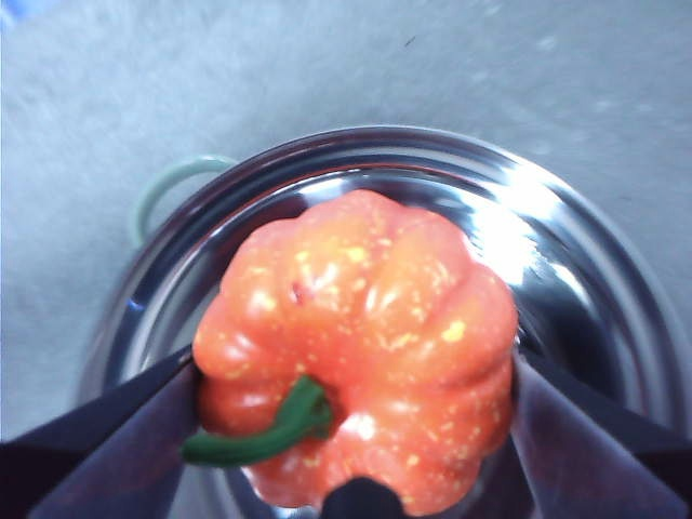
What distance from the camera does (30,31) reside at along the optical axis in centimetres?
52.5

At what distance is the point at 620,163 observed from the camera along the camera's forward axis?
14.62 inches

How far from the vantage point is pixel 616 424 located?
0.09 meters

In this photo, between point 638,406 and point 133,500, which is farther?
point 638,406

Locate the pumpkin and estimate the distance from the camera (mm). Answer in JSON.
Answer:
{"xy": [362, 341], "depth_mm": 108}

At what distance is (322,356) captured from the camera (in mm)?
111

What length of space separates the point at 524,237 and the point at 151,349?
18.0 centimetres

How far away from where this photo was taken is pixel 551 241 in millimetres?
211

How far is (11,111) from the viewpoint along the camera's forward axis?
473 millimetres

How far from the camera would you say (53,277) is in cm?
38.5

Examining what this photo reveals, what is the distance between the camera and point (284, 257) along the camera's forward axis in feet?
0.37

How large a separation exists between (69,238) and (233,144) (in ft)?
0.50

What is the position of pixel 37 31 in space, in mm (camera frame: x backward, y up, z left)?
(-523, 244, 341)

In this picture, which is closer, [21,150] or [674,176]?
[674,176]

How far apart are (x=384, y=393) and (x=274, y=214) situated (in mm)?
147

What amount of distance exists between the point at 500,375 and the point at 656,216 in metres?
0.30

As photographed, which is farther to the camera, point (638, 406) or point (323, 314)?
point (638, 406)

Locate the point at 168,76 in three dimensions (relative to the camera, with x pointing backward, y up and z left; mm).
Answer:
(-470, 174, 179)
